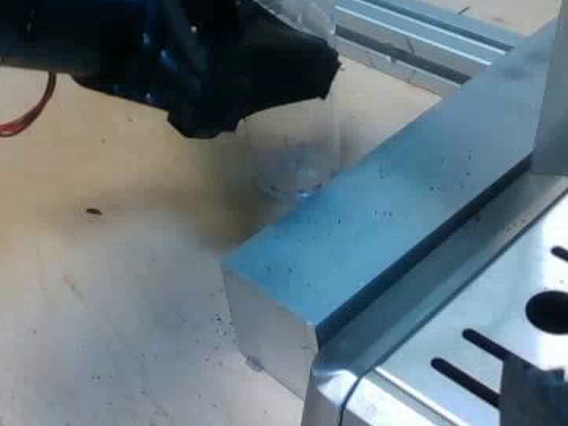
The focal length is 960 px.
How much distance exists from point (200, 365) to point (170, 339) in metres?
0.020

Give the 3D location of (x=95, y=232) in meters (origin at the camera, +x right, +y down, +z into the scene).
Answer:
(-0.089, 0.009, 0.453)

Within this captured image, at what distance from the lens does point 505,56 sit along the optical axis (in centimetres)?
42.9

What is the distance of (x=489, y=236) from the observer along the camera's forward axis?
1.124 feet

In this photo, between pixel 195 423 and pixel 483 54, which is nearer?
pixel 195 423

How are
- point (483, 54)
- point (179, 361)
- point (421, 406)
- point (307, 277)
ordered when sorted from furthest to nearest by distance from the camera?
point (483, 54), point (179, 361), point (307, 277), point (421, 406)

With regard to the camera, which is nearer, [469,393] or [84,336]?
[469,393]

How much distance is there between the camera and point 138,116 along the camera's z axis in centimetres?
52.1

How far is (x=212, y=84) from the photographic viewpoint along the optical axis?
0.339 metres

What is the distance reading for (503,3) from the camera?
0.555m

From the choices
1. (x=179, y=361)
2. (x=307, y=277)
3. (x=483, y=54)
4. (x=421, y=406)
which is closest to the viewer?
(x=421, y=406)

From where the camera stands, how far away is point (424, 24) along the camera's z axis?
507 mm

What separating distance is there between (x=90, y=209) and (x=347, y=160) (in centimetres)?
12.7

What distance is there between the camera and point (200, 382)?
1.237 ft

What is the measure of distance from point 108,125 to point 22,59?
0.198 metres

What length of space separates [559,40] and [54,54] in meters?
0.169

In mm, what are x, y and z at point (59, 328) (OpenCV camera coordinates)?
(-96, 49, 409)

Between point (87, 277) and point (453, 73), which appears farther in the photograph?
point (453, 73)

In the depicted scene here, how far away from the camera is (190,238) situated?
1.450 feet

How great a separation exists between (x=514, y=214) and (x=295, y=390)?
104mm

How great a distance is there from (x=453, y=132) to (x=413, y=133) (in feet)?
0.051

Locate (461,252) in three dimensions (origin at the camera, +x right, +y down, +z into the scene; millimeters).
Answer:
(62, 14, 340)

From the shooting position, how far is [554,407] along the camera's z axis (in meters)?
0.102
